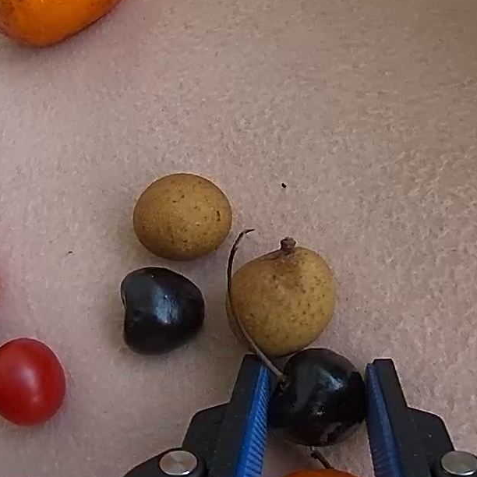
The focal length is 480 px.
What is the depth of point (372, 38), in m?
0.157
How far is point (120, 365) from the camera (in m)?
0.128
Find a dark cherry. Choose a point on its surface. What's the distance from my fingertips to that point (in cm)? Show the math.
Where the fingertips would meet: at (315, 383), depth: about 12.9 cm
Dark cherry: at (162, 302), depth: about 12.0 cm
Forward = object depth - fingertip depth = 12.0 - 12.9 = -0.9 cm
Right of the fingertips: about -4.0 cm
Down from the fingertips: about -2.3 cm
Distance = sqrt(forward^2 + right^2 + down^2) = sqrt((-0.9)^2 + (-4.0)^2 + (-2.3)^2) = 4.7 cm
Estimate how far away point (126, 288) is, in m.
0.123
